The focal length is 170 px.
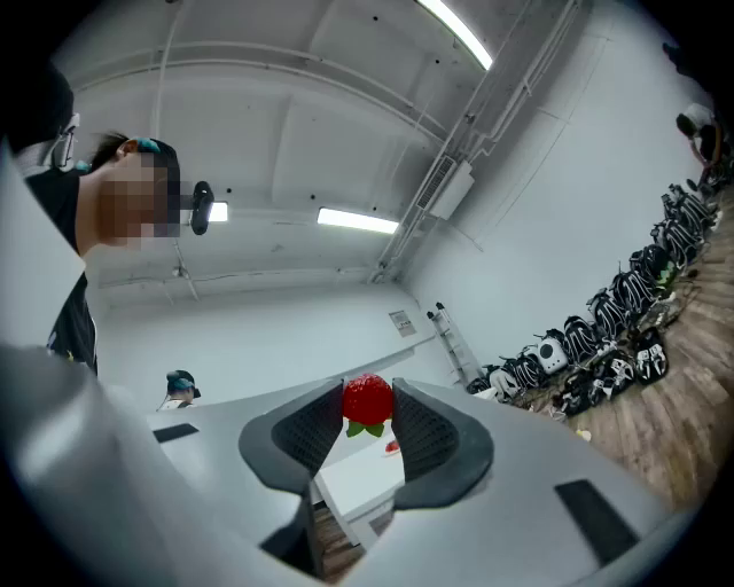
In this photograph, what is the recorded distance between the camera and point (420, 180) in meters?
2.758

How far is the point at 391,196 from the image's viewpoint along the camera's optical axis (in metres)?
2.793

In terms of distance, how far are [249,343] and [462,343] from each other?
3541 mm

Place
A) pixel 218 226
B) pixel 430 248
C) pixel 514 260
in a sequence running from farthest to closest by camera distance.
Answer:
pixel 430 248 → pixel 514 260 → pixel 218 226

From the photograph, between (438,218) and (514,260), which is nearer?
(514,260)

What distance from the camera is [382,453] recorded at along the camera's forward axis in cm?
64.3

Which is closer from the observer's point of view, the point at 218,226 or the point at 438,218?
the point at 218,226

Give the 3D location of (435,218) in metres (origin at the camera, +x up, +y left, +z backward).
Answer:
(1.539, -1.405, -3.305)

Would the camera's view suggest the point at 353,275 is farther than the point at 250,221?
Yes

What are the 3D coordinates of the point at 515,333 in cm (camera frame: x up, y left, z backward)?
(-65.7, -240.3, -228.2)

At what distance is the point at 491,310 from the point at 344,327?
8.293 feet

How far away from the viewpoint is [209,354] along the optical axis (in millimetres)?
1648

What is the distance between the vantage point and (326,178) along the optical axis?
6.890 feet

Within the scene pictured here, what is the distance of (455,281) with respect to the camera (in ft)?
10.323

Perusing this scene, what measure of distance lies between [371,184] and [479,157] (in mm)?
2110

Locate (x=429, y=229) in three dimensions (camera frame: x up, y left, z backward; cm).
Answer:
(133.5, -131.9, -345.6)

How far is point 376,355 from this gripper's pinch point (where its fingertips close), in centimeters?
275.5

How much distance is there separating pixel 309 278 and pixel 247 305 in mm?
1091

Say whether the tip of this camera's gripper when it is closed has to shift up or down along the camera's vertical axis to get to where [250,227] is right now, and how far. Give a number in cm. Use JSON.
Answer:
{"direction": "up", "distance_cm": 92.0}

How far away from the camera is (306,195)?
2.162 metres

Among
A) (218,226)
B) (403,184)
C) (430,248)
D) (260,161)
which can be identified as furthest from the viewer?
(430,248)

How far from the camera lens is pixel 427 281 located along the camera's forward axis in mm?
3687

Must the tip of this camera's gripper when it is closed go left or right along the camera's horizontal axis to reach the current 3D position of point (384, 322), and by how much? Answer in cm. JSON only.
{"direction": "right", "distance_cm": 33.2}

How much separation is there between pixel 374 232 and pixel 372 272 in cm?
82.6

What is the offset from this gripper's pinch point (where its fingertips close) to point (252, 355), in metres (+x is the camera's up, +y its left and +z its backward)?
(-0.756, 1.451, -1.806)

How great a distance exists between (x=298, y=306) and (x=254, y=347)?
93.1 centimetres

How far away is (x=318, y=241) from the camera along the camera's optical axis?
269.2cm
